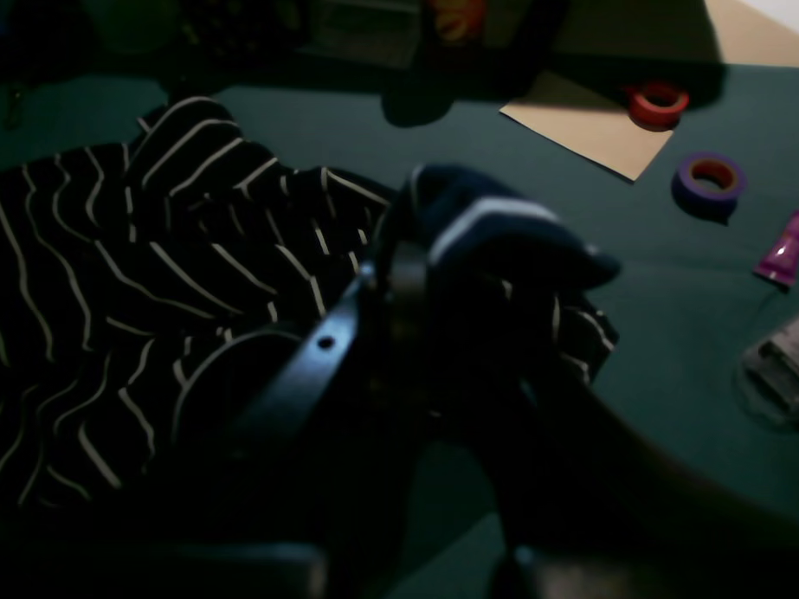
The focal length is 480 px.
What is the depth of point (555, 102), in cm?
44.2
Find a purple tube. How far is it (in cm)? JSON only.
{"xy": [788, 242], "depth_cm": 35.9}
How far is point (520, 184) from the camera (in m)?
0.394
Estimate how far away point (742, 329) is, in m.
0.330
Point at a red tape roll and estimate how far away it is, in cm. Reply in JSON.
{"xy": [655, 103], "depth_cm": 44.0}
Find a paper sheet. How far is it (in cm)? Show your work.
Position in the image: (590, 124)
Edge pixels: (529, 92), (654, 157)
Apparent size = sqrt((654 - 529)^2 + (157 - 92)^2) = 141 px
Physical size: about 12.9 cm
Depth = focal length * physical size / apparent size = 480 * 12.9 / 141 = 43.9 cm
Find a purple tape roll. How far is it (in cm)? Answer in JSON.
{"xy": [707, 179], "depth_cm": 39.5}
